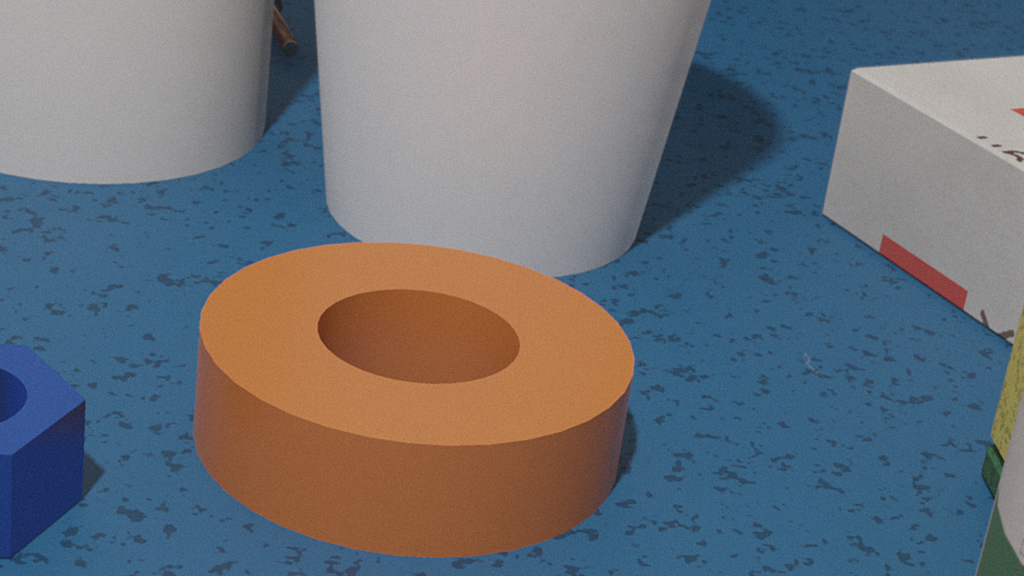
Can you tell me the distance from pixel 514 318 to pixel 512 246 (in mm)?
56

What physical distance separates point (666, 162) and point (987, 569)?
0.776 feet

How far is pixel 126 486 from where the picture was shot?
0.31 m

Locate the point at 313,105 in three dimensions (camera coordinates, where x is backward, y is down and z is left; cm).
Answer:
(-45.9, -4.1, 4.5)

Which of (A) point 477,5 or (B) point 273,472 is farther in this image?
(A) point 477,5

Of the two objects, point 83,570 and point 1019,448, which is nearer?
point 1019,448

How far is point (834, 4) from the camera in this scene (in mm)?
579

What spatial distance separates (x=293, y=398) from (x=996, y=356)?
0.491 feet

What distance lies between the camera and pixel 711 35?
0.54 m

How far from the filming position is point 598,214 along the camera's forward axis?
1.275ft

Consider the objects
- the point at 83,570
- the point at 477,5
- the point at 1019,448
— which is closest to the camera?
the point at 1019,448

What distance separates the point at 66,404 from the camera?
29.3 centimetres

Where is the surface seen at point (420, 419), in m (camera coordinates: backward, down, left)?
(-0.297, 0.019, 0.013)

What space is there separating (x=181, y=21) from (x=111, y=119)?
0.078 feet

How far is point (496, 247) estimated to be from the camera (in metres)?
0.39

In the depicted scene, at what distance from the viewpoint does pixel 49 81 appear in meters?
0.40

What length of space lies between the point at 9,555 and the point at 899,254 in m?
0.20

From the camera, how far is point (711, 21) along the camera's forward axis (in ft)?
1.81

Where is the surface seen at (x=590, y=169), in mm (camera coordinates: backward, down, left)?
(-381, -22, -14)

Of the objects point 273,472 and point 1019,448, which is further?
point 273,472

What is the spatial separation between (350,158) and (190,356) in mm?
61

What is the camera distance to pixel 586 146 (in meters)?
0.38

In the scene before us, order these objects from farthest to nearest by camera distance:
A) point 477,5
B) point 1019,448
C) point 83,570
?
point 477,5, point 83,570, point 1019,448
